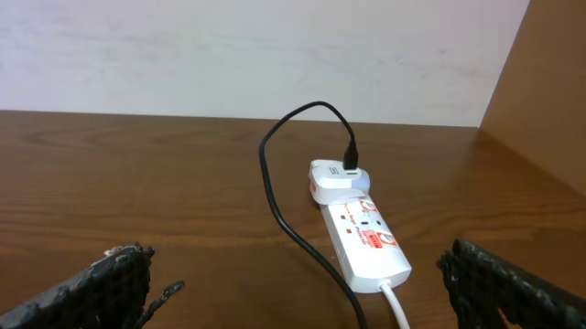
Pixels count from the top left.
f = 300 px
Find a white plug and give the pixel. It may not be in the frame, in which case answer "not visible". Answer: (x=334, y=179)
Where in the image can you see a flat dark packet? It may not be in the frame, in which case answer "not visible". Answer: not visible
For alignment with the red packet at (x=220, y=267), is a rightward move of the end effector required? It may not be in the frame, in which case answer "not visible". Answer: not visible
